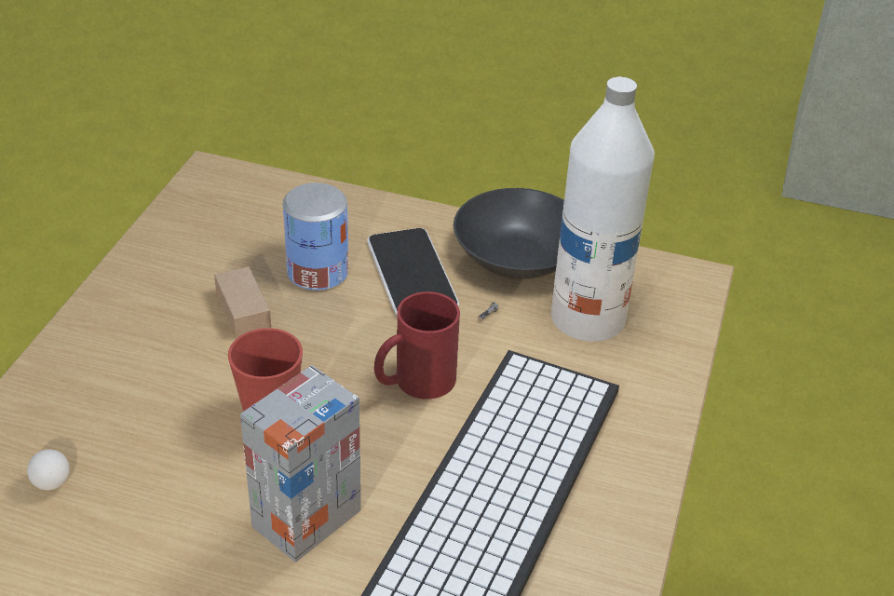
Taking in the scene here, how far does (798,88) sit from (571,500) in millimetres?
2674

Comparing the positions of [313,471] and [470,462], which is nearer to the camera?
[313,471]

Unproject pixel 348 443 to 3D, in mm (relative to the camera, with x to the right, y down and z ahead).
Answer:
(-90, 134, 1141)

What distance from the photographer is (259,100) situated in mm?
3471

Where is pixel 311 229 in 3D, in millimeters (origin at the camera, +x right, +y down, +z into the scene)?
(-154, -78, 1407)

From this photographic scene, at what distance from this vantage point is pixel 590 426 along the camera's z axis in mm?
1298

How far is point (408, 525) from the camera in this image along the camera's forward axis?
46.84 inches

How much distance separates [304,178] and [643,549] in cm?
71.2

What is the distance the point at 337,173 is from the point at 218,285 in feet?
5.933

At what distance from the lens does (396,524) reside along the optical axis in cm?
120.8

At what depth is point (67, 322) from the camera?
1.413 metres

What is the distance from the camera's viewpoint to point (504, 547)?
117.0cm

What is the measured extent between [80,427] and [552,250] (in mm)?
601

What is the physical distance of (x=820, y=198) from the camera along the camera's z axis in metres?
3.167

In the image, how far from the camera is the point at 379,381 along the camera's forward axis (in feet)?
4.300

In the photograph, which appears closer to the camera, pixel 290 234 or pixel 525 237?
pixel 290 234

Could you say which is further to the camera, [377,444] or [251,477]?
[377,444]
